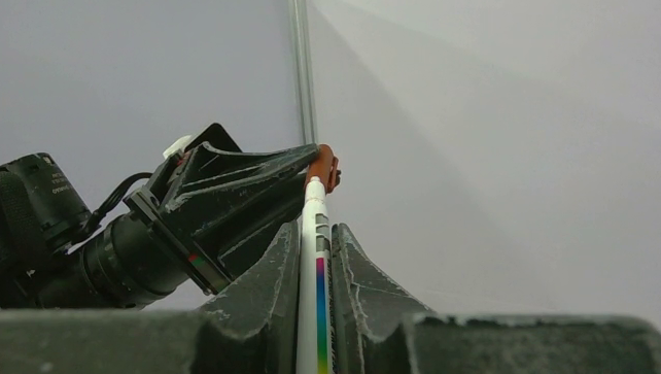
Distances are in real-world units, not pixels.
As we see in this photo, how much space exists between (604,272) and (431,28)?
48.6cm

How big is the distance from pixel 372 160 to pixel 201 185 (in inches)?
27.57

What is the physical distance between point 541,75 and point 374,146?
340mm

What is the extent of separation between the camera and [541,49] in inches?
26.76

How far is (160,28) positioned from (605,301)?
844 millimetres

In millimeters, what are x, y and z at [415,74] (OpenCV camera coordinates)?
(158, -210, 832)

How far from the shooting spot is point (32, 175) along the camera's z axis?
0.869 ft

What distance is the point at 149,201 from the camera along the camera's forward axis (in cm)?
22.8

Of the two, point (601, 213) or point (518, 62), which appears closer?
point (601, 213)

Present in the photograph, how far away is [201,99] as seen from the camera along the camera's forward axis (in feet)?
2.72

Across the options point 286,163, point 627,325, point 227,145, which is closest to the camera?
point 627,325

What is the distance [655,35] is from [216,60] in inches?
27.66

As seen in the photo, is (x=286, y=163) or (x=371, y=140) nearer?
(x=286, y=163)

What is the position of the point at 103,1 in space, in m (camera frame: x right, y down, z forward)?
(-0.367, -0.300, 0.703)

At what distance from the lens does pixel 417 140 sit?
33.21 inches

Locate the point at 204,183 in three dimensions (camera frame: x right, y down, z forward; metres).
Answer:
(-0.069, -0.002, 0.242)

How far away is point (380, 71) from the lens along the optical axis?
2.900 feet

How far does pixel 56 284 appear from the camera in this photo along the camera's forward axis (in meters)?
0.27

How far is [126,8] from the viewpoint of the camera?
73.0 cm

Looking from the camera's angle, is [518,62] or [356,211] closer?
[518,62]

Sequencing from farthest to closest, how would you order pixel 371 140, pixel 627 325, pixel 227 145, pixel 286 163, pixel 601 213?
1. pixel 371 140
2. pixel 601 213
3. pixel 227 145
4. pixel 286 163
5. pixel 627 325

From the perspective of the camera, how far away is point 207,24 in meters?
0.84

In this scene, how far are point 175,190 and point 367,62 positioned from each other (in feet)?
2.39
